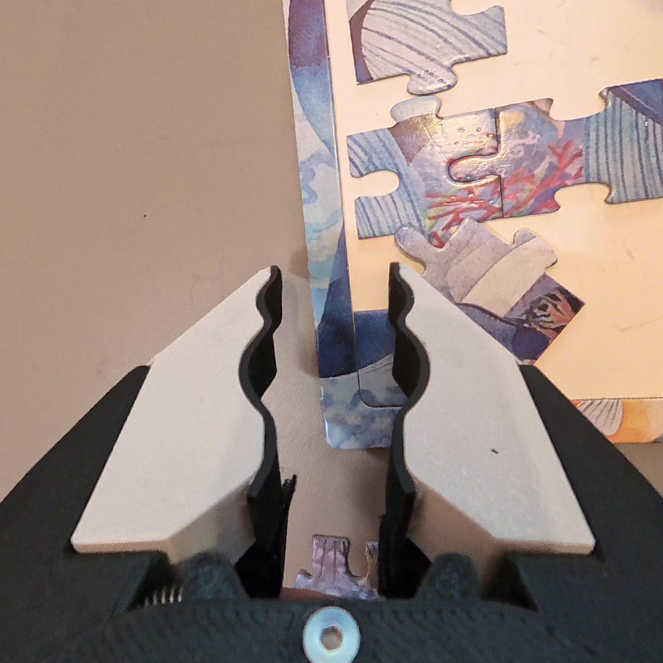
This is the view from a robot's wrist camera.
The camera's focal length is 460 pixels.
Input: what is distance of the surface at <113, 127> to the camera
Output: It's 16.4 centimetres away.
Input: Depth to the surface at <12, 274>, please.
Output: Estimated at 18.1 centimetres.
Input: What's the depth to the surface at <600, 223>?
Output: Maybe 14.2 centimetres.
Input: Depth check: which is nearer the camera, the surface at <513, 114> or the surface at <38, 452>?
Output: The surface at <513, 114> sits closer.
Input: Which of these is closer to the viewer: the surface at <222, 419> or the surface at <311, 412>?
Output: The surface at <222, 419>, by the look of it.
